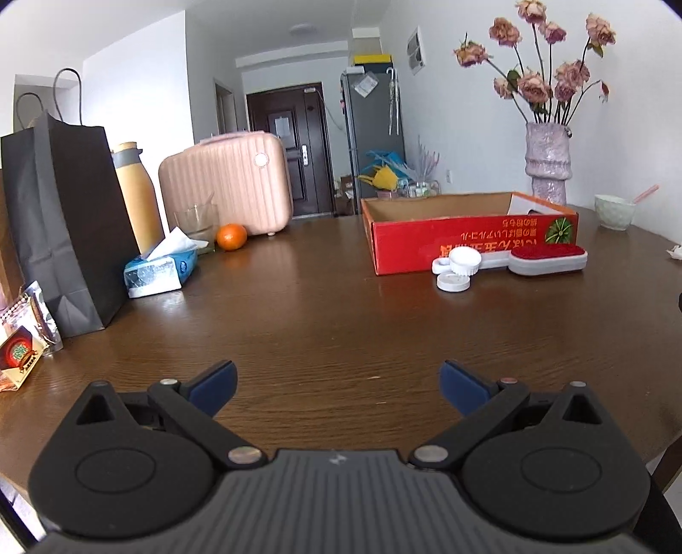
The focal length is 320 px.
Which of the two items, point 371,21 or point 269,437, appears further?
point 371,21

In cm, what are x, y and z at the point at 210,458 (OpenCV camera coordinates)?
(-2.9, 3.9, 5.9)

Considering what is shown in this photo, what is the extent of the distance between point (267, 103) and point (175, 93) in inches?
91.08

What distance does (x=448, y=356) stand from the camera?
9.69 inches

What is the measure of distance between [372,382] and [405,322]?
89 mm

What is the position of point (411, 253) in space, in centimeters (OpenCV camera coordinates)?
(9.3, -3.9, 40.5)

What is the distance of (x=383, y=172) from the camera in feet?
9.076

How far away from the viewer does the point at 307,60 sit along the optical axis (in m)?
4.007

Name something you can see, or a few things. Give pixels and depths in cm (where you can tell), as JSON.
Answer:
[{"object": "red-and-white lint brush", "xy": [548, 259], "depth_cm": 34.4}, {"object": "black paper bag", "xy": [64, 222]}, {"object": "tissue pack", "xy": [160, 269], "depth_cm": 44.6}, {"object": "pink case", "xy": [226, 188], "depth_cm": 65.6}, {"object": "red cardboard box", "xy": [473, 239], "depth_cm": 39.4}]

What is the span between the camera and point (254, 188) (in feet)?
2.178

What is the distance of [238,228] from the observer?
0.633 metres

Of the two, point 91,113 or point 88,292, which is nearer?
point 88,292

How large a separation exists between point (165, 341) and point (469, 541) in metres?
0.358

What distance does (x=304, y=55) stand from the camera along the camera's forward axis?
3.771 m

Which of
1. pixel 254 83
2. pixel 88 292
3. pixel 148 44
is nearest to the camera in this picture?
pixel 88 292

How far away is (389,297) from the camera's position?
356 millimetres

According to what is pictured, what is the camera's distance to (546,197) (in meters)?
0.688

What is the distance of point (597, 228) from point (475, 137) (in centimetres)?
118.9
